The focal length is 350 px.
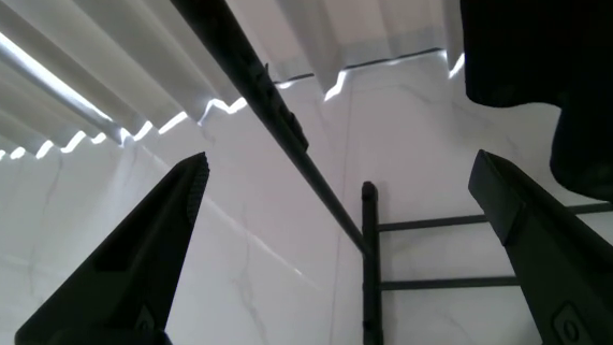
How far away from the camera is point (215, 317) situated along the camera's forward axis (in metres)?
0.90

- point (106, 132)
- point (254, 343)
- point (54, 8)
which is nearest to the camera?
point (254, 343)

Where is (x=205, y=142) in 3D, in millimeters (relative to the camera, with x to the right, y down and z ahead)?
(-371, -111, 1287)

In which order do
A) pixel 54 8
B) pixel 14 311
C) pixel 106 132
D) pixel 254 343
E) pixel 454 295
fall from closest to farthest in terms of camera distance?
pixel 454 295, pixel 254 343, pixel 54 8, pixel 14 311, pixel 106 132

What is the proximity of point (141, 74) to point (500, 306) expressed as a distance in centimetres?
128.2

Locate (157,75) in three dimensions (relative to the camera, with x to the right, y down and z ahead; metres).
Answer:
(-0.516, -0.335, 1.204)

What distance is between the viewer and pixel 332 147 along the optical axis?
105.5 centimetres

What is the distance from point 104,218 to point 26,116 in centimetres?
62.9

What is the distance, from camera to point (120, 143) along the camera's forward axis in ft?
4.79

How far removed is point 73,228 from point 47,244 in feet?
0.39

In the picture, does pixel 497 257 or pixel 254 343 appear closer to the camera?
pixel 497 257

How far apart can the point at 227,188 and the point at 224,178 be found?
0.141 feet

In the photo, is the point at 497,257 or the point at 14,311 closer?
the point at 497,257

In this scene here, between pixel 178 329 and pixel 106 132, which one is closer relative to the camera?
pixel 178 329

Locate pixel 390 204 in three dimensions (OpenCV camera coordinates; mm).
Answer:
(213, 82, 882)

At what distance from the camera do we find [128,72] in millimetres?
1228

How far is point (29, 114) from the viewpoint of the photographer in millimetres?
1446

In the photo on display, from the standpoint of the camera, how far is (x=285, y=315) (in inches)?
32.81

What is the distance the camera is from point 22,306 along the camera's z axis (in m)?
1.17

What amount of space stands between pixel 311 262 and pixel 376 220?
194 millimetres

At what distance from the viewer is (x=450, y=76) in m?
1.02

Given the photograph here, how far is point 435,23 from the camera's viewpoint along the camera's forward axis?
1.00 meters

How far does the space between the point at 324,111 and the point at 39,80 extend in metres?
1.03
